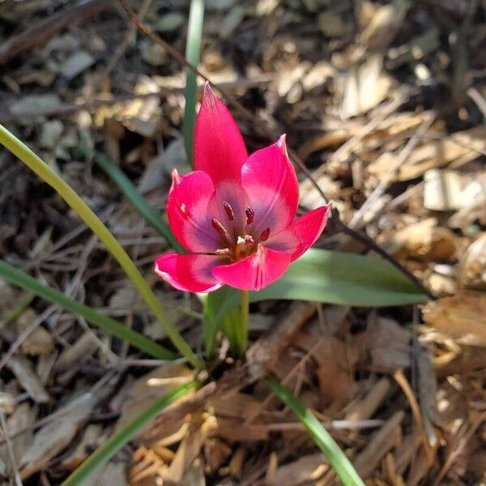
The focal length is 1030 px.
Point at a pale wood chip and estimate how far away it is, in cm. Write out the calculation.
Position in the image: (27, 378)
Endpoints: (11, 356), (45, 402)
Span in the image = sqrt((45 - 11)**2 + (402 - 356)**2) = 57 px
Actual span ~ 2.1 cm
Distance from the camera = focal length * actual span / span in the image = 1030 * 2.1 / 57 = 37.9 cm
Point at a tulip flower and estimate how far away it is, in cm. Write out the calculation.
Position in the image: (234, 211)
Endpoints: (206, 84), (236, 287)
Span in the image = sqrt((236 - 206)**2 + (287 - 84)**2) = 205 px
Actual span ~ 6.1 cm
Distance from the camera = focal length * actual span / span in the image = 1030 * 6.1 / 205 = 30.6 cm
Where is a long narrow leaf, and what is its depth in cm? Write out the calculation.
Position in the image: (326, 284)
Endpoints: (206, 299), (404, 276)
Span in the image = sqrt((404 - 206)**2 + (299 - 276)**2) = 199 px
Actual span ~ 6.7 cm
Distance from the camera = focal length * actual span / span in the image = 1030 * 6.7 / 199 = 34.7 cm
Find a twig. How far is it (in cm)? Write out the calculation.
Position in the image: (390, 172)
Endpoints: (350, 228), (432, 115)
Span in the image = sqrt((432 - 350)**2 + (228 - 115)**2) = 140 px
Actual span ~ 5.6 cm
Distance from the camera = focal length * actual span / span in the image = 1030 * 5.6 / 140 = 41.2 cm
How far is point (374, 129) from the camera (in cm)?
43.2
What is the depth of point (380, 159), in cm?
42.3
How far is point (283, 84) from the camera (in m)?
0.457
